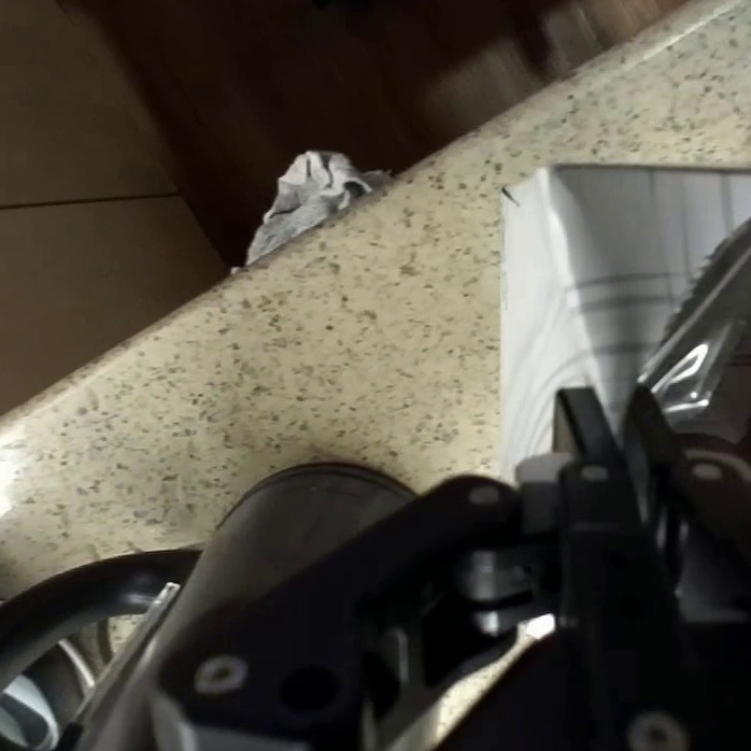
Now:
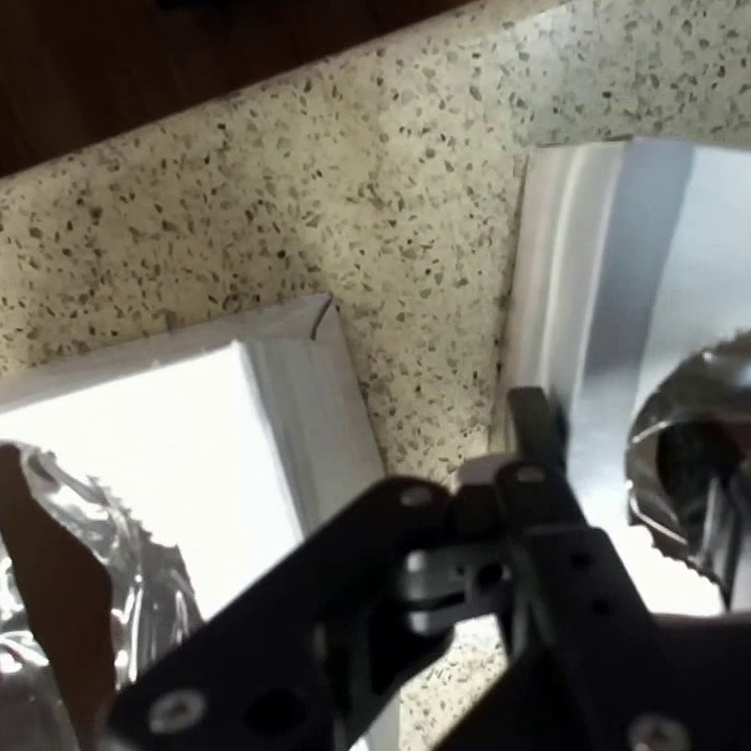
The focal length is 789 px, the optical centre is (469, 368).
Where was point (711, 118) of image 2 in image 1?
out of view
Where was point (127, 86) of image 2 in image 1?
[294, 85]
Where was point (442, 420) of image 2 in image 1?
hidden
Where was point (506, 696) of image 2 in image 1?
on the gripper
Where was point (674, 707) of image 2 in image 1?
on the gripper
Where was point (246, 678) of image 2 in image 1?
on the gripper
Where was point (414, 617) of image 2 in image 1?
on the gripper
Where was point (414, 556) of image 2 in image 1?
on the gripper
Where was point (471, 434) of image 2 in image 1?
out of view
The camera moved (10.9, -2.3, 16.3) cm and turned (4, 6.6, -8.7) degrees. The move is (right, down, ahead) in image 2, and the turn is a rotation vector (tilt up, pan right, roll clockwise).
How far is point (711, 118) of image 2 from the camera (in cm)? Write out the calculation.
In image 1: out of view, so can't triangulate
Depth ~ 27.5 cm
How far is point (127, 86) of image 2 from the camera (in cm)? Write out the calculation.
In image 1: (294, 85)
Lens distortion: small
Corrected for the turn = (294, 85) rotated by (-4, -6.6, 8.7) degrees = (243, 108)
Shift in x = 243 - 127 = 116 px
Pixels from centre = 243 - 469 = -226 px
Depth = (focal length * move right - pixels from centre * move ahead) / shift = (789 * 10.9 - (-226) * 16.3) / 116 = (8600.1 - (-3683.8)) / 116 = 12283.9 / 116 = 105.9 cm
